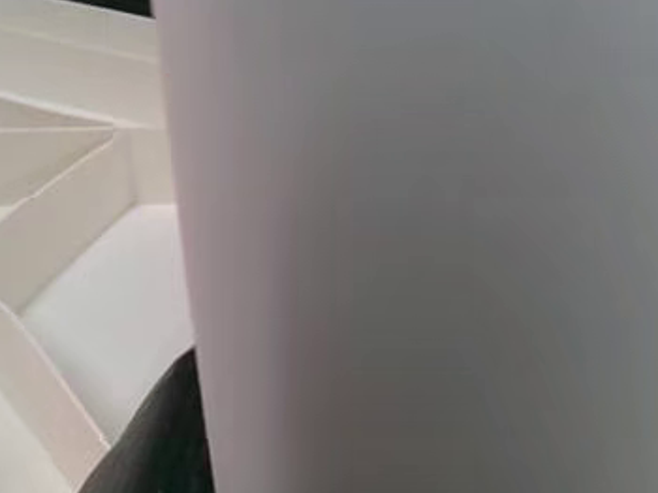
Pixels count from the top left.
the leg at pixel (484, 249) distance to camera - 4.9 centimetres.
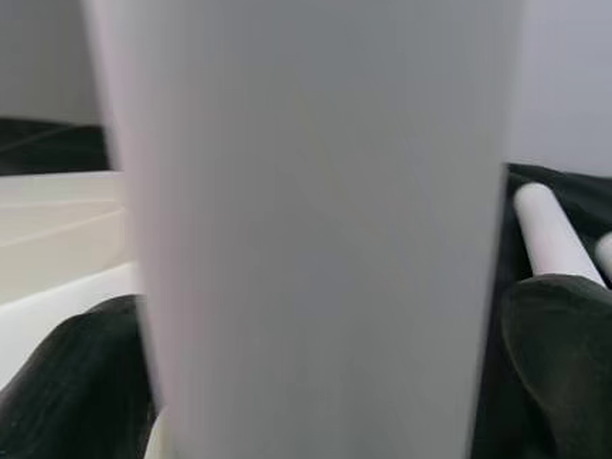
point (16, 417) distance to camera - 6.1 centimetres.
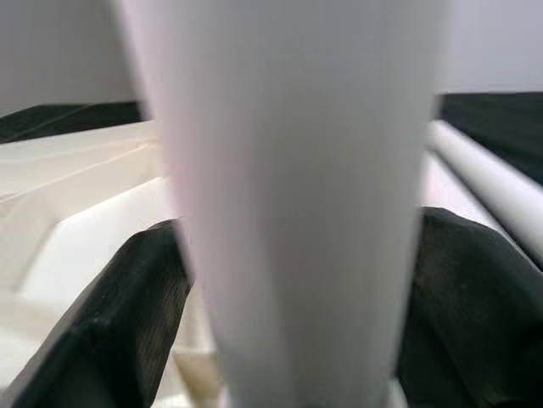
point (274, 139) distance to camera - 5.3 centimetres.
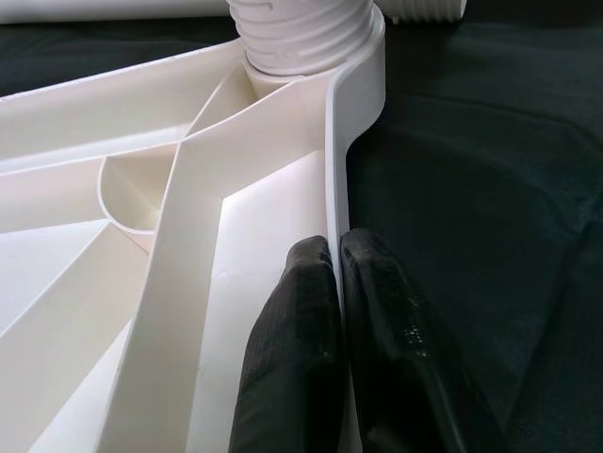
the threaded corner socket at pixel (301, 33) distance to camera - 13.2 centimetres.
